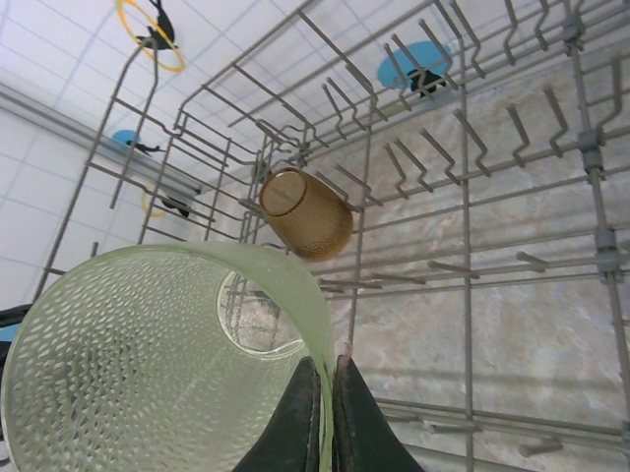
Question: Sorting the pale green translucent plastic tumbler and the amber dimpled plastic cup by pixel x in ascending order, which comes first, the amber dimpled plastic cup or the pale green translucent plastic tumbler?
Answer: the pale green translucent plastic tumbler

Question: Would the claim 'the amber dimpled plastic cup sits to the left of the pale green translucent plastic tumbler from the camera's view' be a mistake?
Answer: yes

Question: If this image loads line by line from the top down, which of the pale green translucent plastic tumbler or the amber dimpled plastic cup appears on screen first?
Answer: the amber dimpled plastic cup

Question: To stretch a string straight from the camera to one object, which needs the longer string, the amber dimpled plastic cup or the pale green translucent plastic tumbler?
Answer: the amber dimpled plastic cup

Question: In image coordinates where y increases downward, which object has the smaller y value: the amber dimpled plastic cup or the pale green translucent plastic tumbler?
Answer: the amber dimpled plastic cup

